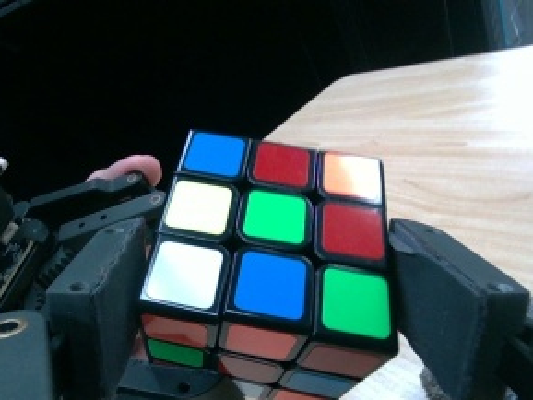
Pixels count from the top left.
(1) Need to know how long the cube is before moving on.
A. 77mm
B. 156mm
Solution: A. 77mm
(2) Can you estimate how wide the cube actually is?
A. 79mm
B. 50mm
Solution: B. 50mm
